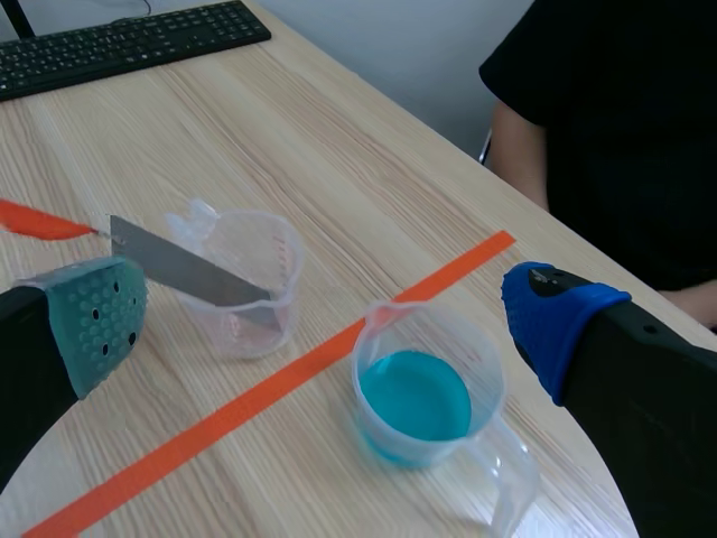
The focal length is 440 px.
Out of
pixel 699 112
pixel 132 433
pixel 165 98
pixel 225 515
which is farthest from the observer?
pixel 165 98

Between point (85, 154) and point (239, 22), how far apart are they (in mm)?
345

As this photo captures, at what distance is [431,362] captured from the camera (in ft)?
1.064

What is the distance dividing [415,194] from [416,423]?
258mm

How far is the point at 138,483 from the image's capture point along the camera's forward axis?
0.942 ft

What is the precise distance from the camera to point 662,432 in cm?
6.8

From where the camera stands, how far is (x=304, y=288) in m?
0.397

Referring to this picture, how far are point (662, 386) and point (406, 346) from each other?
0.840ft

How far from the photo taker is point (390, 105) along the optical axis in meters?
0.592

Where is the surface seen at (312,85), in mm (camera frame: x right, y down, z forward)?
(-74, -252, 609)

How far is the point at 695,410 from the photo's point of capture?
0.062m

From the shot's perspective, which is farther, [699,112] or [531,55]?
[531,55]

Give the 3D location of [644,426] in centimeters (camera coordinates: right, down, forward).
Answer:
(4.7, 2.7, 7.2)

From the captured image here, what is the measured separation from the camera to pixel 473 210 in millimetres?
477

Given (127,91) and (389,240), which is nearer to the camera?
(389,240)

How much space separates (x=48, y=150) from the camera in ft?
1.586

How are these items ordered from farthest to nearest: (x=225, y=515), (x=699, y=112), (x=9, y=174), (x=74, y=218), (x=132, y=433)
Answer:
(x=699, y=112) → (x=9, y=174) → (x=74, y=218) → (x=132, y=433) → (x=225, y=515)

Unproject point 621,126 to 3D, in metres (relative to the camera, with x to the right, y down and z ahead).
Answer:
(0.319, -0.175, 0.541)

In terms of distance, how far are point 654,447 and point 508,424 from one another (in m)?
0.285

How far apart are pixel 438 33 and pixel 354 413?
2.374 feet

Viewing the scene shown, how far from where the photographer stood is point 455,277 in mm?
417

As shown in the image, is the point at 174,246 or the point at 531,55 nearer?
the point at 174,246

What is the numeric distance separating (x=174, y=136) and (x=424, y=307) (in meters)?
0.394
